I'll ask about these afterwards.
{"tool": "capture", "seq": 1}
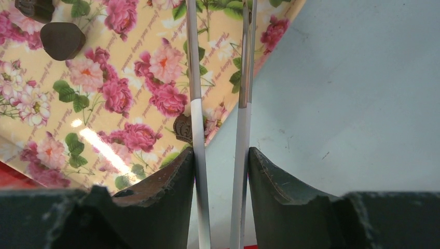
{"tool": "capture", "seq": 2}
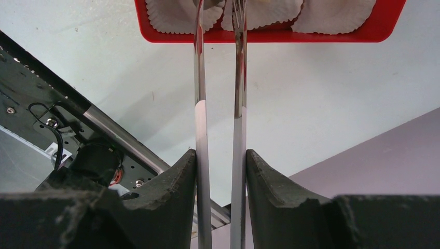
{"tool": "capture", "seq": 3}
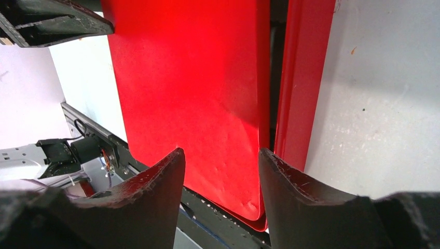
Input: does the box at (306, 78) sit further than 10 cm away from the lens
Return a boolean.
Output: True
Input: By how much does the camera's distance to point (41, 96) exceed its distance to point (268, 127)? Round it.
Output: Around 58 cm deeper.
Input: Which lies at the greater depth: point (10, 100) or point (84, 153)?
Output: Looks like point (10, 100).
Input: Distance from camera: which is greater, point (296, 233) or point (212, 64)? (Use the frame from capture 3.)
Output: The farther one is point (212, 64).
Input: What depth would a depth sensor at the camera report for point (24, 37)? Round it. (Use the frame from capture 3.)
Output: It's 20 cm away.
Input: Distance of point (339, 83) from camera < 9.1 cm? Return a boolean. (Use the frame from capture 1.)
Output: False
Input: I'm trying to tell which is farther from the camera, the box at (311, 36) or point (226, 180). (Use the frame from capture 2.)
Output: Point (226, 180) is further.
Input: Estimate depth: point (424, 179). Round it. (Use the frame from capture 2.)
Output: I'd say 34 cm.
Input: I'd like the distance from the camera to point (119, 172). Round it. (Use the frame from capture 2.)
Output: 40 cm, roughly.
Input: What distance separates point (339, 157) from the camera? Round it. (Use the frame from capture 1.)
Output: It's roughly 22 cm from the lens.
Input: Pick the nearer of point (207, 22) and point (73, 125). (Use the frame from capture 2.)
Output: That's point (207, 22).
